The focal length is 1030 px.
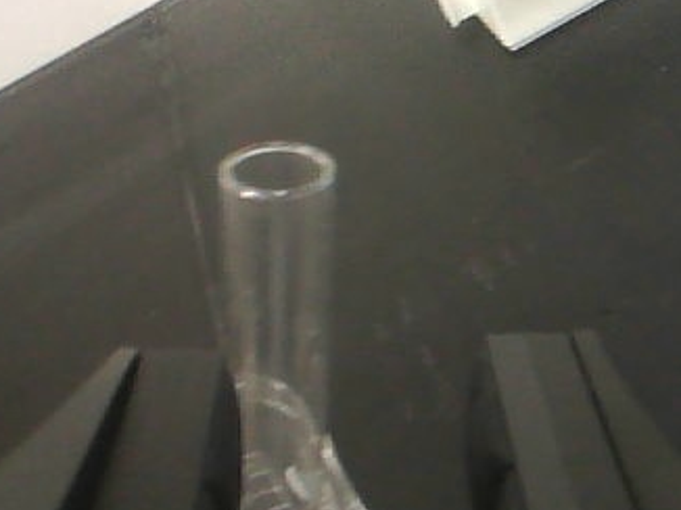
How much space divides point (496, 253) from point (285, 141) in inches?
5.89

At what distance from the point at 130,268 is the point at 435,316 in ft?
0.54

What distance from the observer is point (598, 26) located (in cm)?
43.3

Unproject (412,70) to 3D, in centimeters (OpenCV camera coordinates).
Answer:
(3.4, -8.6, 47.5)

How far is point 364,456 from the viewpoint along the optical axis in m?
0.33

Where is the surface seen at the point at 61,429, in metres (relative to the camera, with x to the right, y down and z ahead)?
(-0.025, 0.015, 0.095)

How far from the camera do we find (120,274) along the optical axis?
0.47 m

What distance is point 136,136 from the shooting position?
551 mm

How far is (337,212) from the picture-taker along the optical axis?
1.395 feet

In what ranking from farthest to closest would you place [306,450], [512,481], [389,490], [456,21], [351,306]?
[456,21] → [351,306] → [389,490] → [306,450] → [512,481]

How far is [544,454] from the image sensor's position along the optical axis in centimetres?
9.6

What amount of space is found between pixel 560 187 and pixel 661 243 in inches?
1.97

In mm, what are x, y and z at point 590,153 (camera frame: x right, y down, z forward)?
(93, -38, 381)

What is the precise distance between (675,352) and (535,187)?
9.6 cm

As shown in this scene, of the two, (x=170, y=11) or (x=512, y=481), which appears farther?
(x=170, y=11)

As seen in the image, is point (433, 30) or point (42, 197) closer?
point (433, 30)

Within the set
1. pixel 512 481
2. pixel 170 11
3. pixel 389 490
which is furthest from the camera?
pixel 170 11

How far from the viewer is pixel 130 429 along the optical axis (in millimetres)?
102

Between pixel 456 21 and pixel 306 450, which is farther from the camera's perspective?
pixel 456 21

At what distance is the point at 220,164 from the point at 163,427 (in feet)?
1.31

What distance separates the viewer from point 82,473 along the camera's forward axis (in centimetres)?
9.1

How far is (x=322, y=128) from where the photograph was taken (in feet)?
1.56

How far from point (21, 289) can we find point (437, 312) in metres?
0.23
